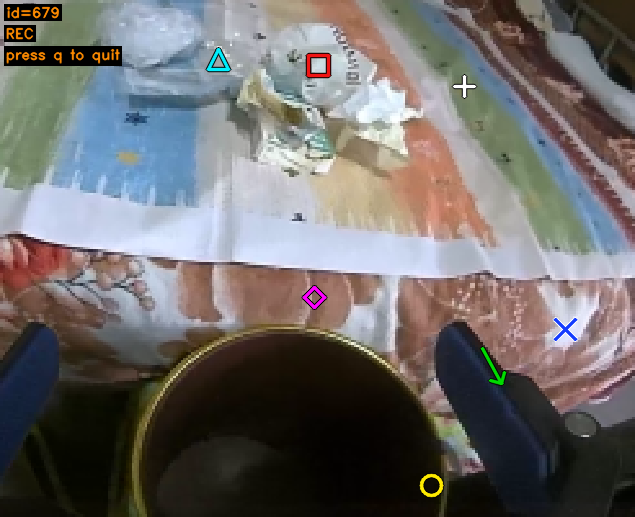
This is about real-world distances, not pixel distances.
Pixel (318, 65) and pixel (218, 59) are 13 cm apart.
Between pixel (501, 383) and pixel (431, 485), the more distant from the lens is pixel (431, 485).
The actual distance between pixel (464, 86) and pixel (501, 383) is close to 72 cm.
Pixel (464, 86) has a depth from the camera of 71 cm.
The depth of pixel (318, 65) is 47 cm.
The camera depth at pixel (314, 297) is 37 cm.
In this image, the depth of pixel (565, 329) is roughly 49 cm.
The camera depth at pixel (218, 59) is 51 cm.
